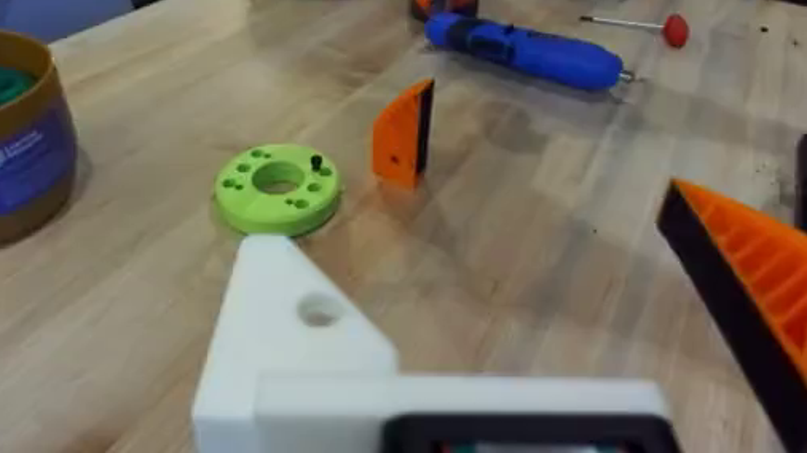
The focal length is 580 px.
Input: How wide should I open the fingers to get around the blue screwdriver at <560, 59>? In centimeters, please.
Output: 4.1
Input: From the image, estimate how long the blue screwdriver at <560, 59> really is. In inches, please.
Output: 8.9
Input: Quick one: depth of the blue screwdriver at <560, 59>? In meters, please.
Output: 0.566
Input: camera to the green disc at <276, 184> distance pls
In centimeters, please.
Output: 44.3
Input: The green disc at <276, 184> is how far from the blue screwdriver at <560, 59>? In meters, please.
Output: 0.304
